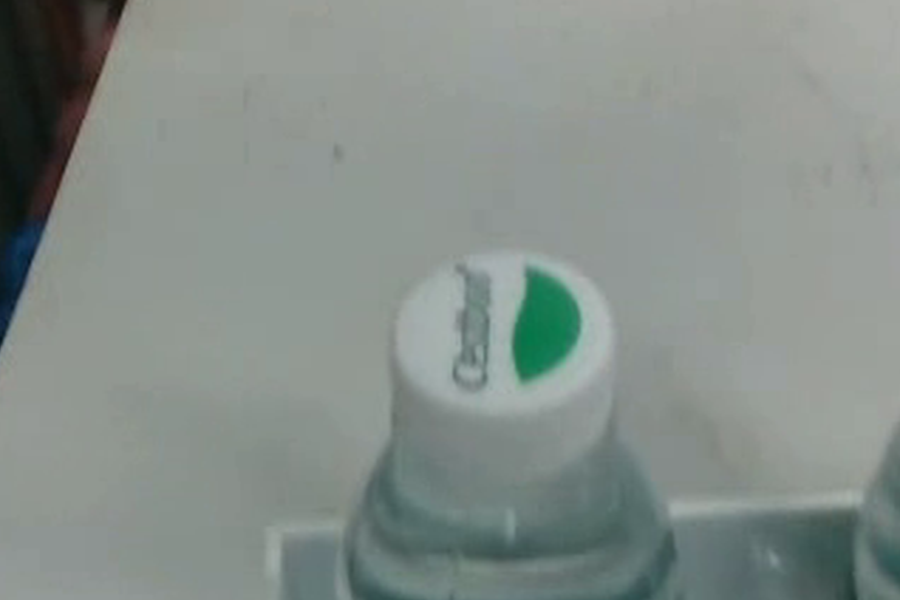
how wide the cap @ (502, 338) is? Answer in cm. Approximately 3.3 centimeters
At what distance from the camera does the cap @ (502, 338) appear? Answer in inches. Approximately 10.4 inches
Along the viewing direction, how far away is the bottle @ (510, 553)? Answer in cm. Approximately 27.9 centimeters
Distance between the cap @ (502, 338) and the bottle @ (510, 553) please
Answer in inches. Approximately 1.4 inches
